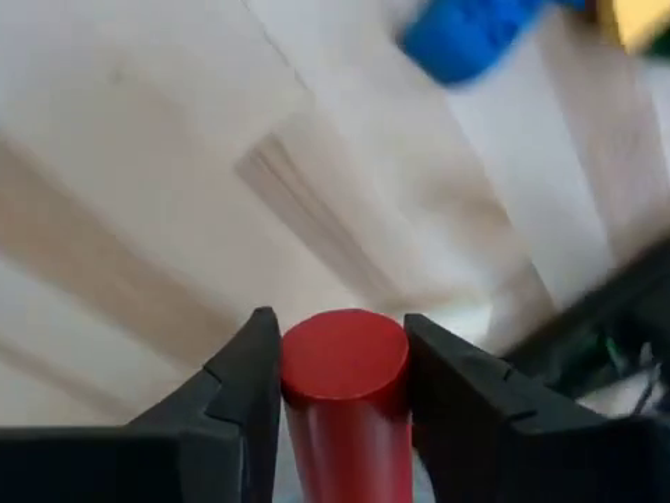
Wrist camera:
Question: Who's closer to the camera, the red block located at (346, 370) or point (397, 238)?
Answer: Out of the red block located at (346, 370) and point (397, 238), closest to the camera is the red block located at (346, 370).

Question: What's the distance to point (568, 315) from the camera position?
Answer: Point (568, 315) appears at a camera distance of 30.0 cm.

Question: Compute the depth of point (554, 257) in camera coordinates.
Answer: The estimated depth of point (554, 257) from the camera is 27.9 cm.

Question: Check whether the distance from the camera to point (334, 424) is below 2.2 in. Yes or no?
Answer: no

